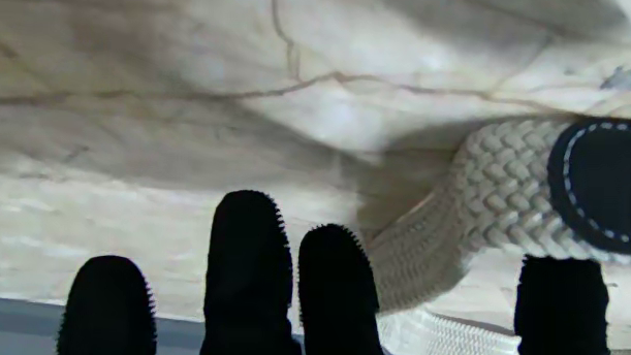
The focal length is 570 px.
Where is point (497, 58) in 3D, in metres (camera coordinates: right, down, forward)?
(0.035, -0.023, 0.109)

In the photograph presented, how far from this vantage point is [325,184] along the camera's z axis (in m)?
0.168

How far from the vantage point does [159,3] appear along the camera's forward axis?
9.9cm

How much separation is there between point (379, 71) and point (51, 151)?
90 millimetres

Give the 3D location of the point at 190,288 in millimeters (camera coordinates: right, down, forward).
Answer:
(-64, 58, 295)

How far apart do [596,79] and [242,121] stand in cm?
7.8

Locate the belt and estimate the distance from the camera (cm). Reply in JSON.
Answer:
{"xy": [501, 192], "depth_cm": 12.5}

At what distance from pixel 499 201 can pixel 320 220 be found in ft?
0.273

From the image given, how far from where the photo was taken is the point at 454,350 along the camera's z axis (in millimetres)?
390

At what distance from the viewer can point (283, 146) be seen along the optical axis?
14.6cm

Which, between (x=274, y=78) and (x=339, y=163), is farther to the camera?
(x=339, y=163)

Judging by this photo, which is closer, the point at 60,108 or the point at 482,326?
the point at 60,108

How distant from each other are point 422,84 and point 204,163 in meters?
0.066

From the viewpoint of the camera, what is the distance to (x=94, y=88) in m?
0.124

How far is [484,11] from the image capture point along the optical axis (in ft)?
0.321

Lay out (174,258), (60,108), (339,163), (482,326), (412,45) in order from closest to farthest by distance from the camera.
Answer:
1. (412,45)
2. (60,108)
3. (339,163)
4. (174,258)
5. (482,326)

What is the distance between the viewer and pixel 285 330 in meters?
0.117

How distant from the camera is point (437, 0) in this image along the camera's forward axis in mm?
96
